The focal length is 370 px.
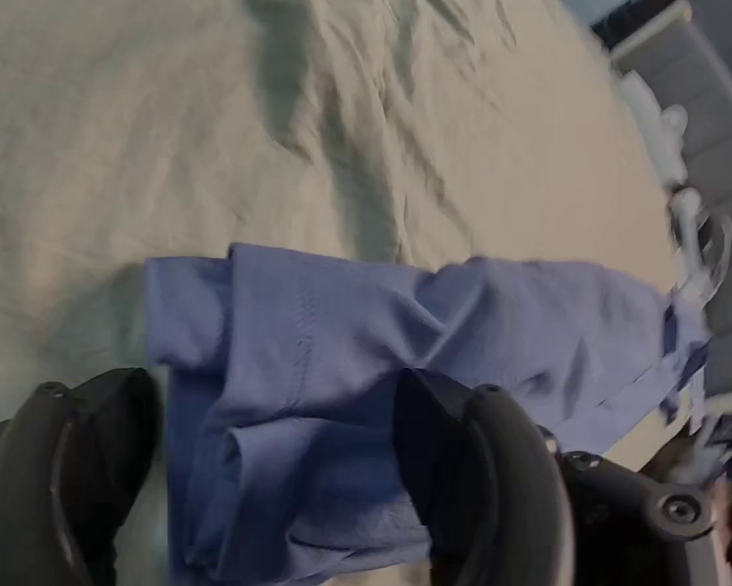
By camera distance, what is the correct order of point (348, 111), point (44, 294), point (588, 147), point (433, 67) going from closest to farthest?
1. point (44, 294)
2. point (348, 111)
3. point (433, 67)
4. point (588, 147)

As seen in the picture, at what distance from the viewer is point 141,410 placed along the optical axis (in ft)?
0.298

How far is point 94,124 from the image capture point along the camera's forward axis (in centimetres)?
9.1

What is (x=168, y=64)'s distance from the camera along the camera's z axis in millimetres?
109

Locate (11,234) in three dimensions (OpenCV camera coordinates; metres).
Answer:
(-0.102, -0.011, 0.074)

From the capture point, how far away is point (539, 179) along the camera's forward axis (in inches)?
10.34

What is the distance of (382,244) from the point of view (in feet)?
0.496

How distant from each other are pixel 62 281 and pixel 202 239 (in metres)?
0.047

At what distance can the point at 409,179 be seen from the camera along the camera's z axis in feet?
0.563

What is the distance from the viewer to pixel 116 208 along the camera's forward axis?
0.094 m

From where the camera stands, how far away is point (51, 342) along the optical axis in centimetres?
7.9

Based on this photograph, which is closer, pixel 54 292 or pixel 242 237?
pixel 54 292

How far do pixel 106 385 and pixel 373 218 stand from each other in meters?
0.114

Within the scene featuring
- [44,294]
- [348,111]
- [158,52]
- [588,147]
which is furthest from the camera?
[588,147]

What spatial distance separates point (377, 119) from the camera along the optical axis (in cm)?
16.7

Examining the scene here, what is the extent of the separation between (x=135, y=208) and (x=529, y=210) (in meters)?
0.234

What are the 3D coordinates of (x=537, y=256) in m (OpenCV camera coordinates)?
(0.113, -0.019, 0.232)

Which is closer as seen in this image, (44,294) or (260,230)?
(44,294)

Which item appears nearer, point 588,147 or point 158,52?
point 158,52

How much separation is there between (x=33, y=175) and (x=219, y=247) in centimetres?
6.7

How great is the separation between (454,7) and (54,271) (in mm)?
362

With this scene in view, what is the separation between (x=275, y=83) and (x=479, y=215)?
0.128 meters

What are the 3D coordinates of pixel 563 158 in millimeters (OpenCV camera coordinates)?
(193, -114, 313)
